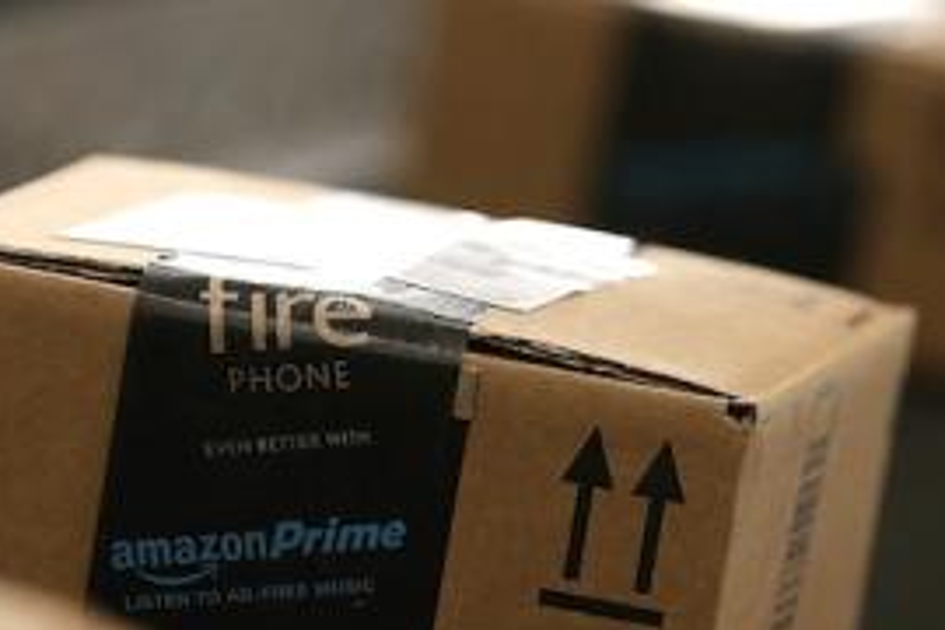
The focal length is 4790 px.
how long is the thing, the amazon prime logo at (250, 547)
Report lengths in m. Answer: 0.067
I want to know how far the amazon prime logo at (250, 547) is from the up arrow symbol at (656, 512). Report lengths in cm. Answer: 9.2
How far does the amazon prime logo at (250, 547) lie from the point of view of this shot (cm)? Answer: 106.7
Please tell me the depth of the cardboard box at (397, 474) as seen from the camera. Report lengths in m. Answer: 1.055
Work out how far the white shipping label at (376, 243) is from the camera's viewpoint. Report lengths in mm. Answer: 1107
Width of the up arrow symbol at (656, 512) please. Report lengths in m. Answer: 0.011
